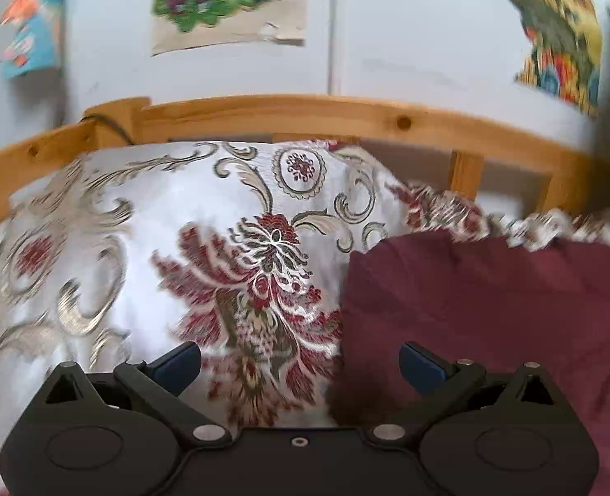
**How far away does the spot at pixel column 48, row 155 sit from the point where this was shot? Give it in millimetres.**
~279 mm

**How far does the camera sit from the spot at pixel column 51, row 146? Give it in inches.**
~11.1 in

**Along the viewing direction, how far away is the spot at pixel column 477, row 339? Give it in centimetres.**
~22.4 cm

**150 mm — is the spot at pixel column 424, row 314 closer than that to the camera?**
no

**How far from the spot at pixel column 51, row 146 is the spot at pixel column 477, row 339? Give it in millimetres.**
~525 mm

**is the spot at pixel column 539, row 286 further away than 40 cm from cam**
no

